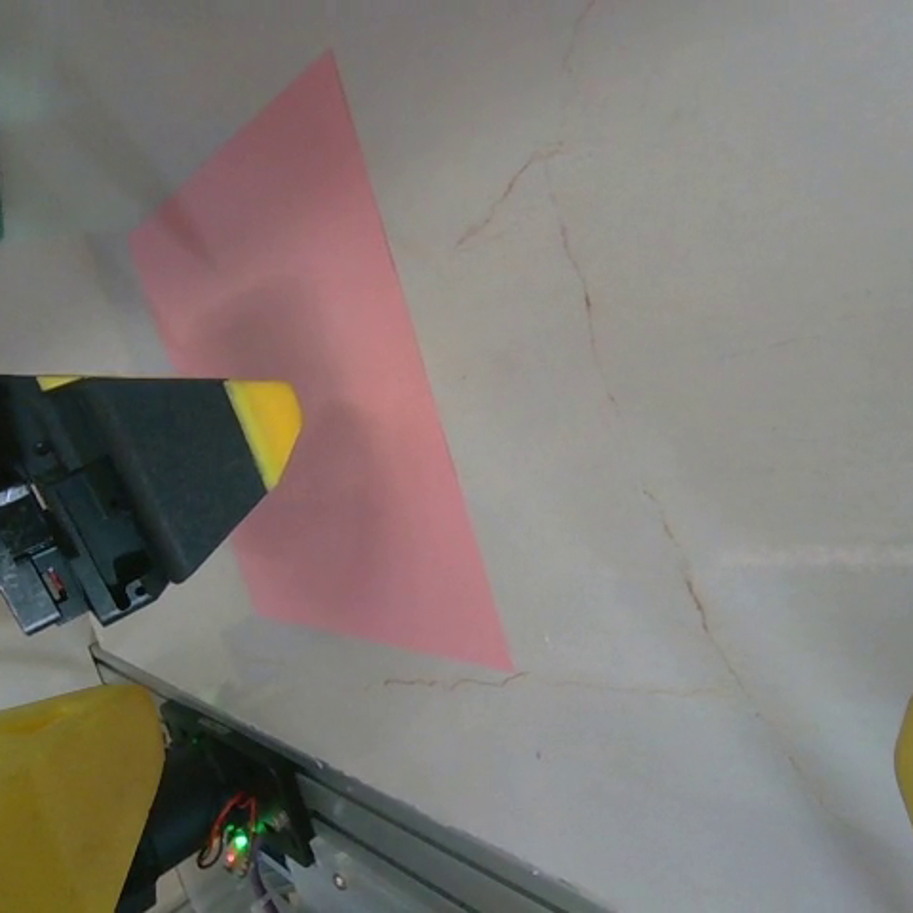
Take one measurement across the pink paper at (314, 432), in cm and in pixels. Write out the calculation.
Physical size ~ 19.3 cm
Edges: (229, 143), (375, 639)
Apparent size = sqrt((375 - 229)**2 + (639 - 143)**2) = 517 px
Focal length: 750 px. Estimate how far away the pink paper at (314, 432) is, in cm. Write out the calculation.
Depth = focal length * physical size / apparent size = 750 * 19.3 / 517 = 28.0 cm
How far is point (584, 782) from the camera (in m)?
0.235
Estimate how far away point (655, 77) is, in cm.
14.5
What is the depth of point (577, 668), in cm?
21.9
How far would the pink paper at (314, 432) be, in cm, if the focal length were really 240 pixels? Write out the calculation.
Depth = focal length * physical size / apparent size = 240 * 19.3 / 517 = 9.0 cm
